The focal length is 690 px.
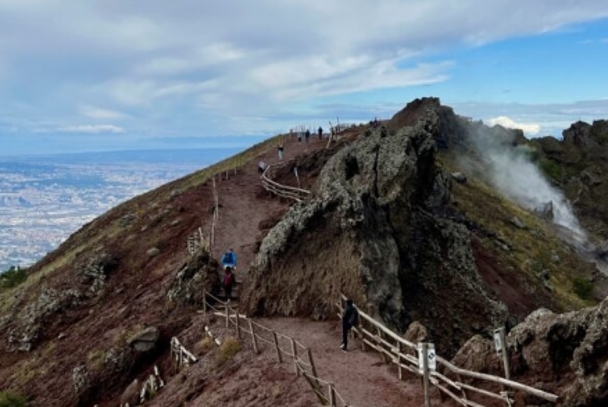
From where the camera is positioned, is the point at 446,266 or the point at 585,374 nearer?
the point at 585,374

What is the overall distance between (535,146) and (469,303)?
163ft

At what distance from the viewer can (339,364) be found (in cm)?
2008

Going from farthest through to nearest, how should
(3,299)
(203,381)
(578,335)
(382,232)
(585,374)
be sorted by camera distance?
1. (3,299)
2. (382,232)
3. (203,381)
4. (578,335)
5. (585,374)

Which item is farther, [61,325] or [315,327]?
[61,325]

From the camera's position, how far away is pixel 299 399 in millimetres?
16770

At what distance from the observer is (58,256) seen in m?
48.2

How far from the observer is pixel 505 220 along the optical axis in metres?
52.8

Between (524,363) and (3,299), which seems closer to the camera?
(524,363)

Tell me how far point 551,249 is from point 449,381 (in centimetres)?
3869

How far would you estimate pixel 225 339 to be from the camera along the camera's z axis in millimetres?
22738

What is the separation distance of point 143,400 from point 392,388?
28.9 feet

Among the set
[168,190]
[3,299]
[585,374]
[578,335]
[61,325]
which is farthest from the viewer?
[168,190]

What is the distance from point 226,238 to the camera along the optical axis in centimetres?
3713

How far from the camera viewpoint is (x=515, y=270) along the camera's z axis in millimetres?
42207

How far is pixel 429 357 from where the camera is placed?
14.1 m

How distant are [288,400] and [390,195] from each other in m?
14.3

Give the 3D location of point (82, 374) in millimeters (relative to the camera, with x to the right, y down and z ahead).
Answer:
(-7927, 6122, 25435)

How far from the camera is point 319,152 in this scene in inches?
2062

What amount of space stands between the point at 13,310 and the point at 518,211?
1558 inches

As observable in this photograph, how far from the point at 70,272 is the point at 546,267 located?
101ft

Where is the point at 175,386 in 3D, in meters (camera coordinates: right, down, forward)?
(-3.94, 5.63, 21.68)

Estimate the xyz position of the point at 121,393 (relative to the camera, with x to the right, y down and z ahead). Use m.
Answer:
(-6.27, 6.55, 24.37)
